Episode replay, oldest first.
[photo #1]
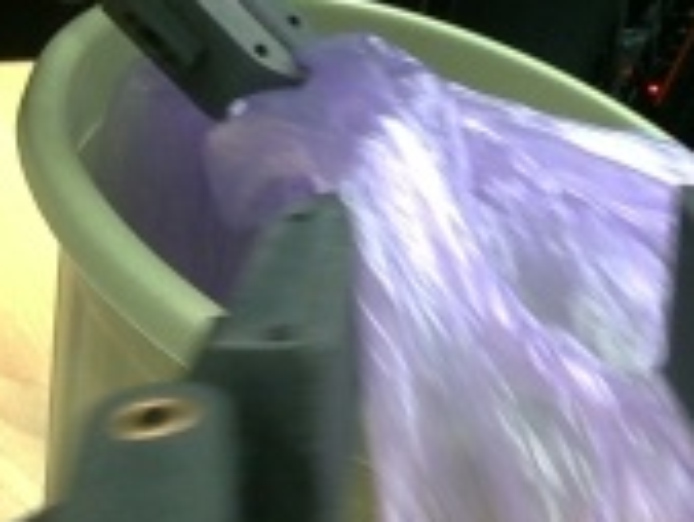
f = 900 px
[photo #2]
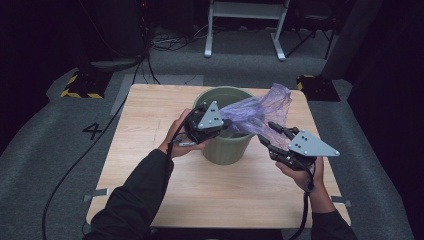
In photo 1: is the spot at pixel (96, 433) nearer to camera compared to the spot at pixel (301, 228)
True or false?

True

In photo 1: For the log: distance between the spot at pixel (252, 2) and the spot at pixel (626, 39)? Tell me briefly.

Around 74.4 inches, point to point.

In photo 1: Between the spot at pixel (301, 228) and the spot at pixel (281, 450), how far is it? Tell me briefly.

1.1 inches or so.

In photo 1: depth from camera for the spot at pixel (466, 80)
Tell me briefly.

Looks like 12.9 inches.

